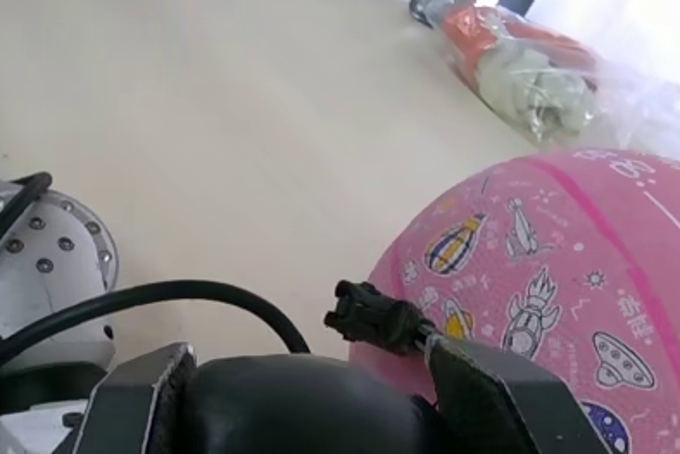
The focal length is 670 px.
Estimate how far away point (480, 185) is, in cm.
26.7
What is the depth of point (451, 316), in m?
0.239
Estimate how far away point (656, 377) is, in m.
0.209
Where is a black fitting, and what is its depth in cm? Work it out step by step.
Location: (366, 316)
Edges: (368, 342), (390, 297)
Apparent span = sqrt((390 - 368)^2 + (342 - 297)^2) = 50 px
Actual span: about 1.8 cm
Distance from the camera = focal length * actual span / apparent span = 670 * 1.8 / 50 = 24.1 cm
